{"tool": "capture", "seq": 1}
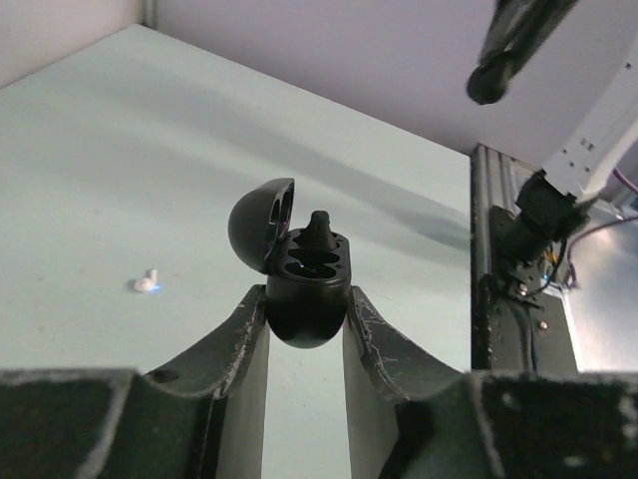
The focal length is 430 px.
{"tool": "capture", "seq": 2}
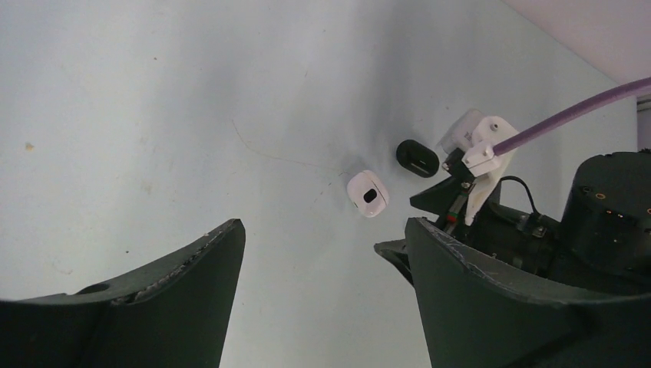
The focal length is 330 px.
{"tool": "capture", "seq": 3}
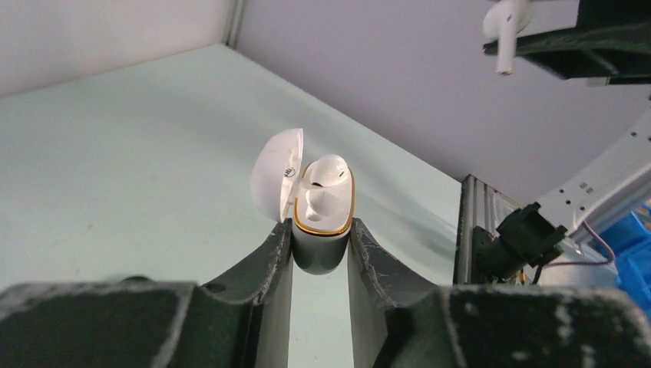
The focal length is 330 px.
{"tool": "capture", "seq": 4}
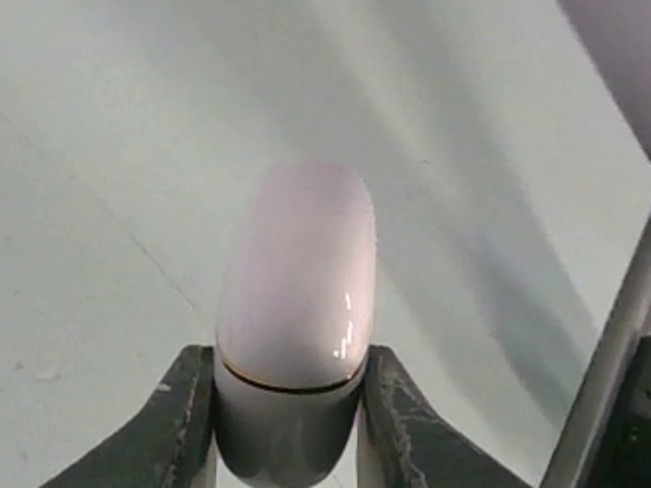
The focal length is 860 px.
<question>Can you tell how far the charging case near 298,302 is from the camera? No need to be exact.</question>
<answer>5 inches</answer>
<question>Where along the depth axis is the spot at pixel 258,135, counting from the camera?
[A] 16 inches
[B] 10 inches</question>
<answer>A</answer>
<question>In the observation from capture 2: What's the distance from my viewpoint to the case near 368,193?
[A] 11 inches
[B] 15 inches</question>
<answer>B</answer>
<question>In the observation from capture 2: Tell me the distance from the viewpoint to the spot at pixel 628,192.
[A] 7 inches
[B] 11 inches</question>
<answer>A</answer>
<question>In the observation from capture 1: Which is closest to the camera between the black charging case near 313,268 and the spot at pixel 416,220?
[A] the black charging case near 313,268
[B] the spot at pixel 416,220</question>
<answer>A</answer>
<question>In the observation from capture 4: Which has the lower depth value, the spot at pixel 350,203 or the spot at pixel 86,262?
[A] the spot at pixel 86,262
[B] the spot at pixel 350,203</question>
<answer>B</answer>
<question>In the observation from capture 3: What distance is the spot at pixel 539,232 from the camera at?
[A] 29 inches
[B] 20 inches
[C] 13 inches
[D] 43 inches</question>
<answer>B</answer>
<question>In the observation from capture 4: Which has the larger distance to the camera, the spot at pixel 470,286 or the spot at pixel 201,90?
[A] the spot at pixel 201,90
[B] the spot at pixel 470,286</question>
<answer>B</answer>
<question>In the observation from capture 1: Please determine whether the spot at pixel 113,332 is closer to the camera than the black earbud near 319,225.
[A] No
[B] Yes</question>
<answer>A</answer>
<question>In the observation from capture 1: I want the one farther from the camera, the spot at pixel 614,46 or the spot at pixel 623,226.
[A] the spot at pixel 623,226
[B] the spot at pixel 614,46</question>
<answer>A</answer>
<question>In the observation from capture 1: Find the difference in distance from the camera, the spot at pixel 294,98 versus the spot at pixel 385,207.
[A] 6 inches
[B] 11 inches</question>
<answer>A</answer>
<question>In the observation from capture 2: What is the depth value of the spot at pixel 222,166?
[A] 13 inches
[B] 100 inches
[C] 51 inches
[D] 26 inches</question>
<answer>A</answer>
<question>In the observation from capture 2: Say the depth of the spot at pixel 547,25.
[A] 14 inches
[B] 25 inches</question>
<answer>B</answer>
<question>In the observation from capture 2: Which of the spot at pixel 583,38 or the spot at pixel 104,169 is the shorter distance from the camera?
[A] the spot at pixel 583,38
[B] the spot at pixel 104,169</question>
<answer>B</answer>
